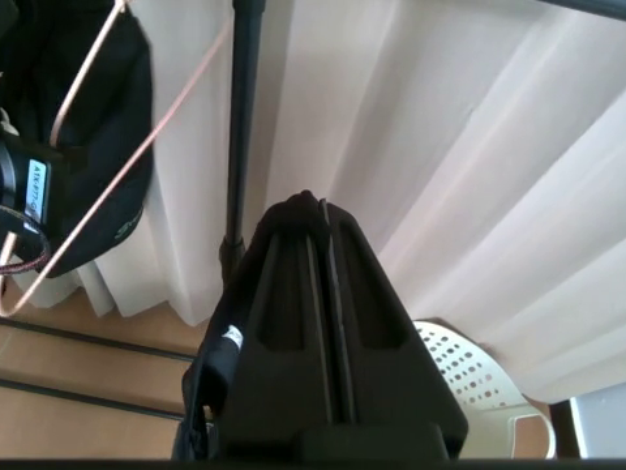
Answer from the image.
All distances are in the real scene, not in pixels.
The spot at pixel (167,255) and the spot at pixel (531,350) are 0.94 metres apart.
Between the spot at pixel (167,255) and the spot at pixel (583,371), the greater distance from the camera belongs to the spot at pixel (583,371).
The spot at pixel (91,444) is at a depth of 1.09 metres.
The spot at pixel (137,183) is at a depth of 0.65 metres.
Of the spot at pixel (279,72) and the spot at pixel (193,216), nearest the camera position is the spot at pixel (279,72).
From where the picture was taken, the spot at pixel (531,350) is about 1.12 metres away.
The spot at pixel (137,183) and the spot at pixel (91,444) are 0.84 metres apart.
